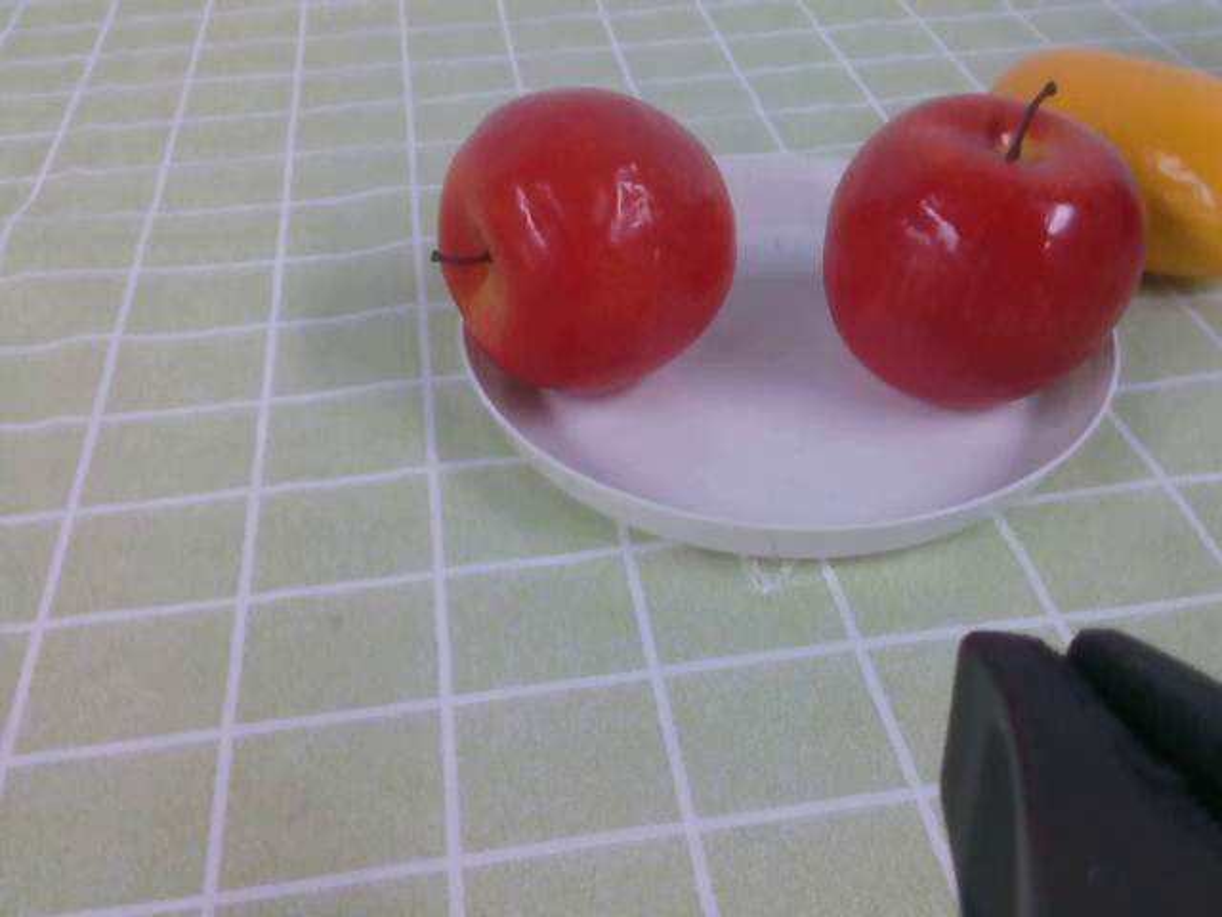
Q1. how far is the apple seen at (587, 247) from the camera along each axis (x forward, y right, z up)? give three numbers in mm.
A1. 281, -4, 55

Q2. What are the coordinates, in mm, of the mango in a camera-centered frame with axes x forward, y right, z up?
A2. 363, 173, 114

